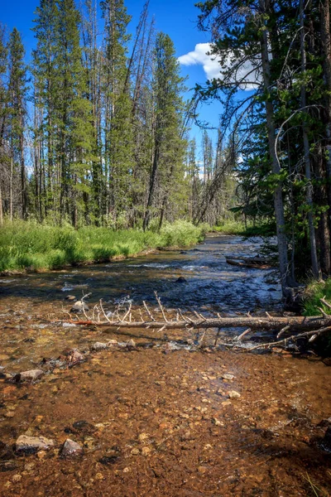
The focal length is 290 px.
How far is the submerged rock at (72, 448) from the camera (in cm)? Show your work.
Opposite edges: (61, 448), (82, 448)
Physical size ≈ 19.3 cm
Apparent size = 82 - 61 = 21 px
Distance from the camera = focal length * physical size / apparent size = 290 * 19.3 / 21 = 266.5 cm
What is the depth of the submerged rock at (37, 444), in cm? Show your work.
Opposite edges: (15, 442), (54, 445)
Physical size ≈ 36.8 cm
Apparent size = sqrt((54 - 15)^2 + (445 - 442)^2) = 39 px
Distance from the camera = focal length * physical size / apparent size = 290 * 36.8 / 39 = 273.6 cm
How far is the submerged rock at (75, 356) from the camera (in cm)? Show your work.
Opposite edges: (67, 357), (84, 357)
Physical size ≈ 28.3 cm
Apparent size = 84 - 67 = 17 px
Distance from the camera = focal length * physical size / apparent size = 290 * 28.3 / 17 = 482.8 cm
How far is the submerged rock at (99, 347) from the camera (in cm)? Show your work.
Opposite edges: (91, 346), (108, 346)
Physical size ≈ 30.9 cm
Apparent size = 108 - 91 = 17 px
Distance from the camera = focal length * physical size / apparent size = 290 * 30.9 / 17 = 527.1 cm
